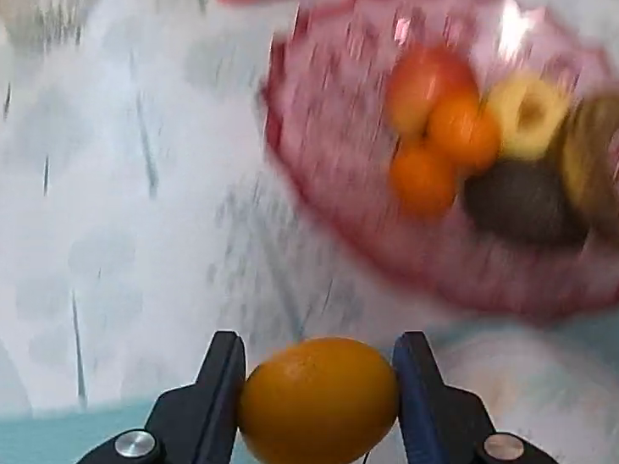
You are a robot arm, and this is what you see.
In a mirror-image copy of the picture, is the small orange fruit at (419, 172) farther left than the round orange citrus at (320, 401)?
Yes

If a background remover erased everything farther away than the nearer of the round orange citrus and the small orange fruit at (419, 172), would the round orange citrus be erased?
No

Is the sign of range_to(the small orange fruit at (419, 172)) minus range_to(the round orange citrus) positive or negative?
Positive

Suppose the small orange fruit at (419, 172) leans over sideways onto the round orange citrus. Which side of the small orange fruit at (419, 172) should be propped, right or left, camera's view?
Left

